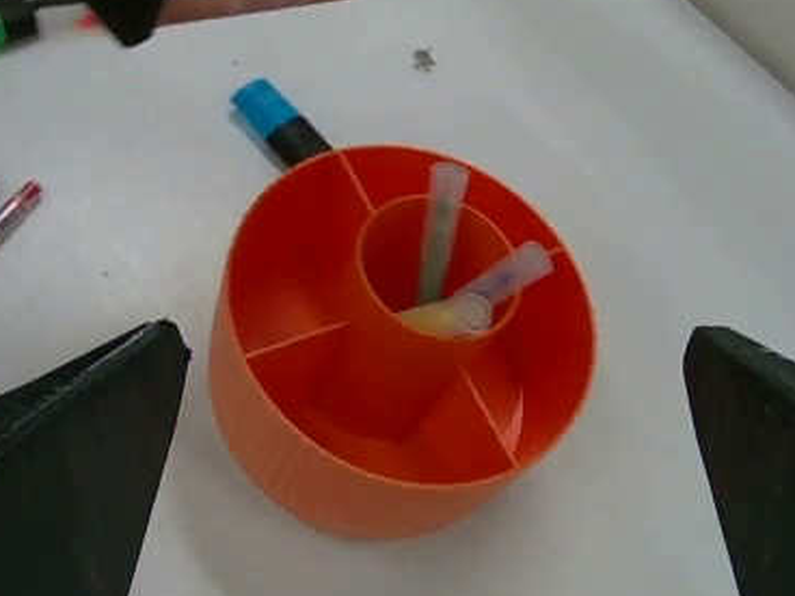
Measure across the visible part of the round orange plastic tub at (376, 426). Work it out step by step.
Real span ≈ 15.8 cm
Edge pixels: (251, 477), (524, 204)
Span in pixels = √((524 - 251)² + (477 - 204)²) = 386 px
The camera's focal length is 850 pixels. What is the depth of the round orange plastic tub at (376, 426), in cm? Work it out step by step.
Depth = focal length × real span / span in pixels = 850 × 15.8 / 386 = 34.8 cm
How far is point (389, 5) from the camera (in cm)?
56.2
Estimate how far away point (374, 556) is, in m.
0.355
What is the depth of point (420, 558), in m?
0.361
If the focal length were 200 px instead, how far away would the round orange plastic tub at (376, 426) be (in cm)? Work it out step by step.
Depth = focal length × real span / span in pixels = 200 × 15.8 / 386 = 8.2 cm
